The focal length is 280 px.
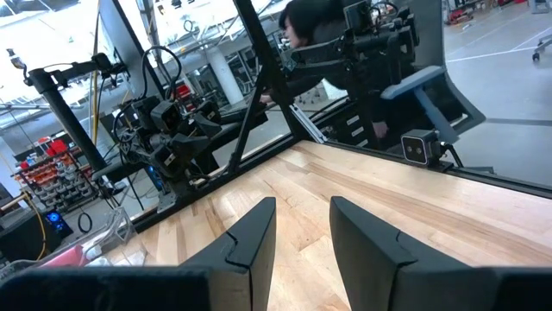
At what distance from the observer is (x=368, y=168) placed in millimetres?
503

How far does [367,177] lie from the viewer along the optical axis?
1.562 feet

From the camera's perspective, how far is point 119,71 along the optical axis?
1087mm

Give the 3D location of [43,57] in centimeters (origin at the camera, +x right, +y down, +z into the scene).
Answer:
(-334.2, -143.9, 393.4)

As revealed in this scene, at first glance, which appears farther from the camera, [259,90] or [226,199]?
[259,90]

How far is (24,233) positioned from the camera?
11.016ft

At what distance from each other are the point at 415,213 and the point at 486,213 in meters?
0.072

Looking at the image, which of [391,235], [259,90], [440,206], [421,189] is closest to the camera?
[391,235]

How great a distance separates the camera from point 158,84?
855mm

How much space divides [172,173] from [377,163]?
0.401 metres

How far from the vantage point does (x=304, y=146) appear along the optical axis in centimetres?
77.0

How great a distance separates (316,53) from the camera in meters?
0.880

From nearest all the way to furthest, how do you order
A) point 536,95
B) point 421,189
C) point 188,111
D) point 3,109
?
1. point 421,189
2. point 188,111
3. point 536,95
4. point 3,109

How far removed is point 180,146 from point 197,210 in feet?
0.658

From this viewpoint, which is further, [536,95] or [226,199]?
[536,95]

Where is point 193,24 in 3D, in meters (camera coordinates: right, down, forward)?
(-1.401, -2.214, 4.593)

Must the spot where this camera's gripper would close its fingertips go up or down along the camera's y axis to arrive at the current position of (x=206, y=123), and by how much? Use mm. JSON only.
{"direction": "up", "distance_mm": 90}

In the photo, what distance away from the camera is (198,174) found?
31.79 inches

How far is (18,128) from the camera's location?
13.425 ft

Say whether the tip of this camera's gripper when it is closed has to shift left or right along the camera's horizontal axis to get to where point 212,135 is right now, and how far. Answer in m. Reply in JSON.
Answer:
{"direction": "left", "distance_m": 0.145}

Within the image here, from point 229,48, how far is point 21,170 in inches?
149.56

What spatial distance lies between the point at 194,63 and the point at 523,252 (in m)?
5.002

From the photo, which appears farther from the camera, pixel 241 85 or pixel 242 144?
pixel 241 85

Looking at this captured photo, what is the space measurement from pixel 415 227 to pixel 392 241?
0.293m

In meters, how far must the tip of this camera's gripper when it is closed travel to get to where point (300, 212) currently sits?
0.368

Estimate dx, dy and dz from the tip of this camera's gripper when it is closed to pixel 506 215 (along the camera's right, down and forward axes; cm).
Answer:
(22.5, 3.9, 17.5)

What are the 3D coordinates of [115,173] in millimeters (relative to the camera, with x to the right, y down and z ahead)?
(-609, 54, 1036)
